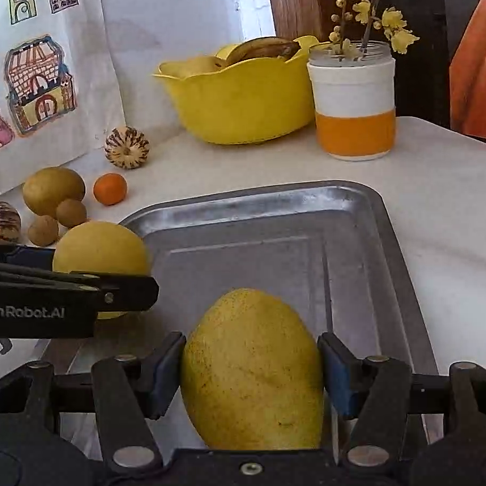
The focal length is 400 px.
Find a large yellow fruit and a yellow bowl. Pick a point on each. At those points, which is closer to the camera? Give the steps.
Large yellow fruit: pixel (251, 362), depth: about 10.9 cm
Yellow bowl: pixel (257, 100), depth: about 38.4 cm
Depths: 10.9 < 38.4
Closer: large yellow fruit
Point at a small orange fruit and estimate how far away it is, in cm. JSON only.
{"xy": [109, 189], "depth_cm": 36.7}
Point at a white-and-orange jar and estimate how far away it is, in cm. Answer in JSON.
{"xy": [355, 92], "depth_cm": 32.7}
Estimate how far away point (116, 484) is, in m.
0.05
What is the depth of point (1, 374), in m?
0.20
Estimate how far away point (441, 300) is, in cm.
19.5
